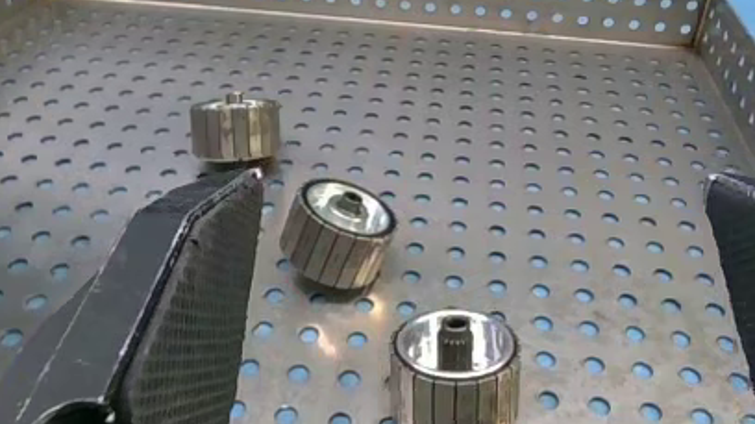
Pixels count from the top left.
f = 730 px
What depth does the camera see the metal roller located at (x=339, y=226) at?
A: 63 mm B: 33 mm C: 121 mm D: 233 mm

D

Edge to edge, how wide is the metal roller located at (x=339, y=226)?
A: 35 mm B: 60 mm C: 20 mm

A

